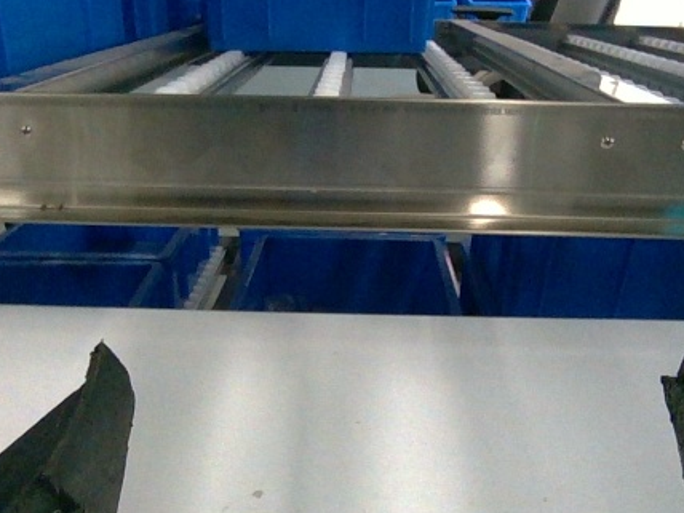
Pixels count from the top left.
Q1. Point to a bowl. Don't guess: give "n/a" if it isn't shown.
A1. n/a

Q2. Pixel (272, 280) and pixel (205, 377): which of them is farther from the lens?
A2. pixel (272, 280)

